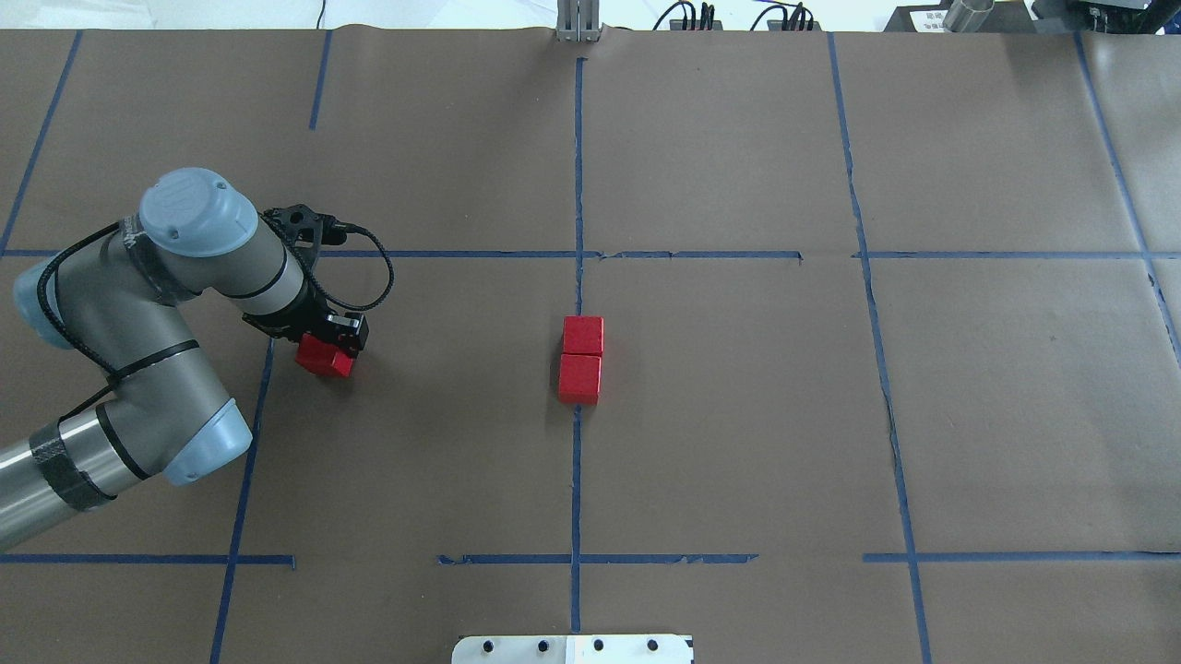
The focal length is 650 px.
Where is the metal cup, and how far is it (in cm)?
(963, 16), 107.6 cm
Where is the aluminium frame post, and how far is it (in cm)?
(577, 20), 99.2 cm
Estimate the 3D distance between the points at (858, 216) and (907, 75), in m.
0.281
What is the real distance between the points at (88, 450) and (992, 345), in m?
0.995
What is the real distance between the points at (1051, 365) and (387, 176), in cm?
94.3
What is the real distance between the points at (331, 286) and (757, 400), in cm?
58.4
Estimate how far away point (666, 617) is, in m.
0.735
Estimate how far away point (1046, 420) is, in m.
0.818
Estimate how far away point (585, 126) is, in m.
0.974
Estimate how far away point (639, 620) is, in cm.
73.4
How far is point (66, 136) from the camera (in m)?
0.958
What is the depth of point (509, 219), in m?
0.922
